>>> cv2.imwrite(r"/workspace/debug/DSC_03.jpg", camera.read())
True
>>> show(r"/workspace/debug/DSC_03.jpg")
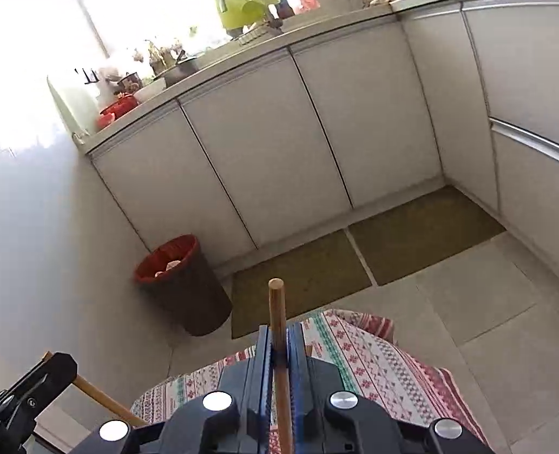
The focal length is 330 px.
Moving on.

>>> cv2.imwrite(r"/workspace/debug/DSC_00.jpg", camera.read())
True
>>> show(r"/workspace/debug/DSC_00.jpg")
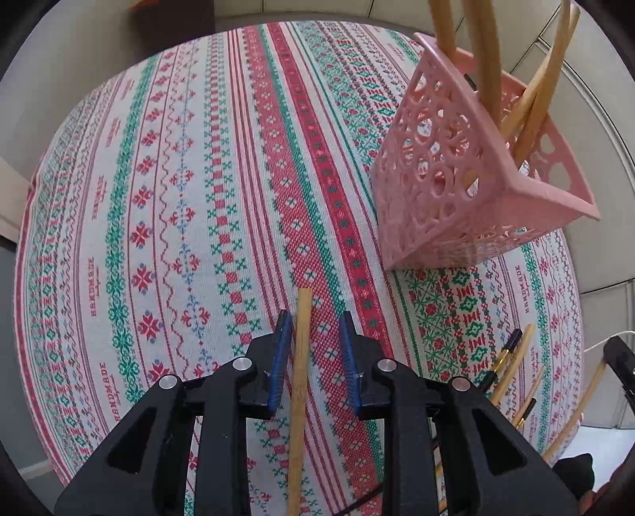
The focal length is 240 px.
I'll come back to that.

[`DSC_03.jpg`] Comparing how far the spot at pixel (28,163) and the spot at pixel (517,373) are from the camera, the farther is the spot at pixel (28,163).
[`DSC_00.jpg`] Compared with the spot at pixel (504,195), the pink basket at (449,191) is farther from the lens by 2.6 centimetres.
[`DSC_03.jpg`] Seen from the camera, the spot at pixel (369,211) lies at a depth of 129.4 centimetres.
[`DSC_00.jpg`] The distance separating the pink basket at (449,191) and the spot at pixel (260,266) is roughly 9.9 centimetres.
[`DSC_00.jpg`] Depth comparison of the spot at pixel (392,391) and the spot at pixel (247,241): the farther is the spot at pixel (247,241).
